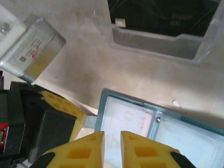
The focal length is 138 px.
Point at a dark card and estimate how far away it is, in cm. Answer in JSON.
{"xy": [161, 12], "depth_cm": 11.2}
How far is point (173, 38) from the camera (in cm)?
11.8
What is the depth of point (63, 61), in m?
0.212
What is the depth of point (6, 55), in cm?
8.5
